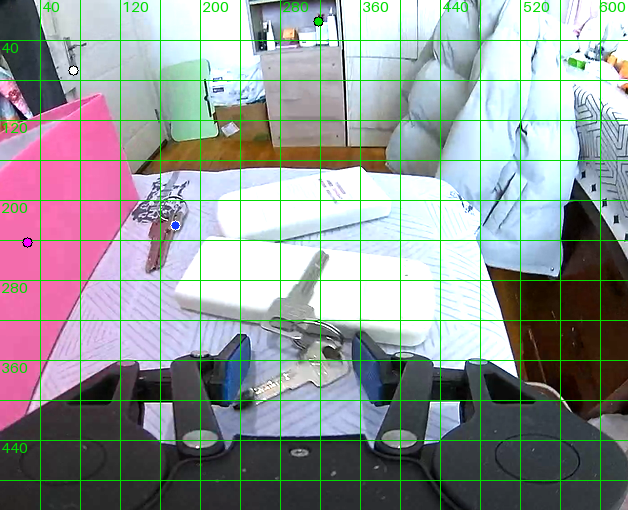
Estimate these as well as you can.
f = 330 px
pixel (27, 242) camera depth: 148 mm
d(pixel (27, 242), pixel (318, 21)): 1864 mm
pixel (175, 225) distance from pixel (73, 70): 1703 mm
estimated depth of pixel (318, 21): 1514 mm
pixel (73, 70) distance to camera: 1190 mm
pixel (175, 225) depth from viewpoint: 247 mm
